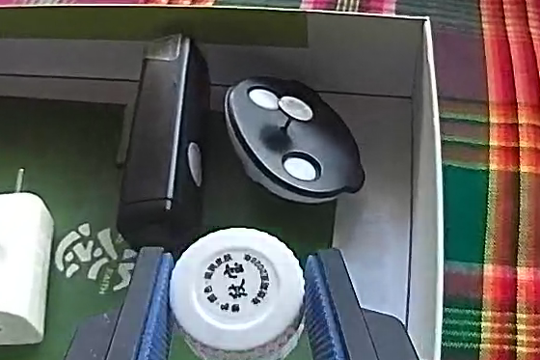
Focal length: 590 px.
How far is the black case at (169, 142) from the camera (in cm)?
17.0
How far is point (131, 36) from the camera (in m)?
0.20
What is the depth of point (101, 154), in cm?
19.6
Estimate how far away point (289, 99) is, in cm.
17.8
